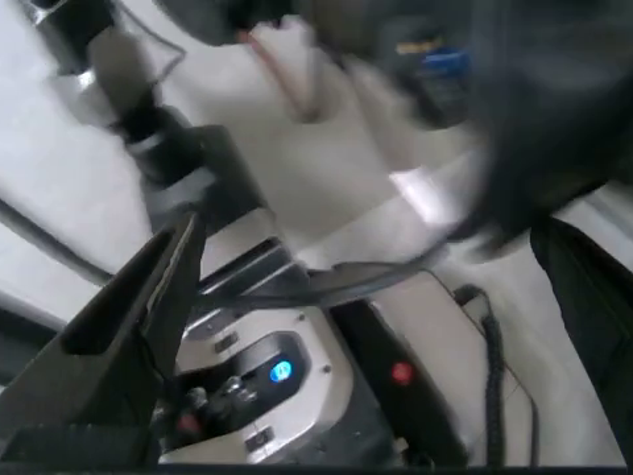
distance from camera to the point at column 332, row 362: 60.0 centimetres.
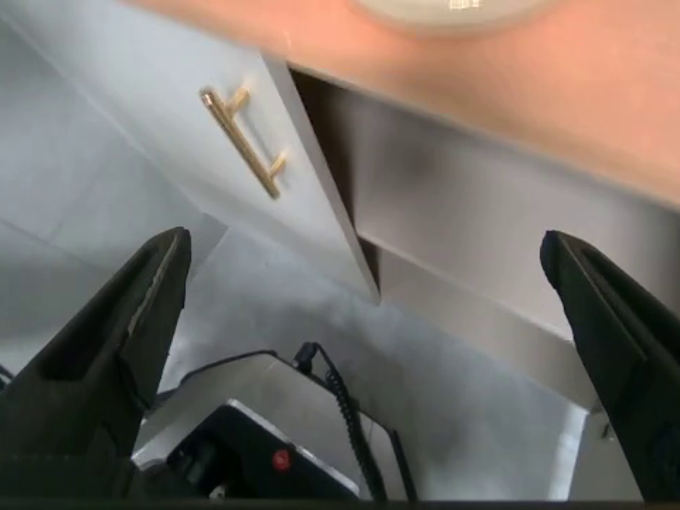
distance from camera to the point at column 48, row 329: 76.3 centimetres.
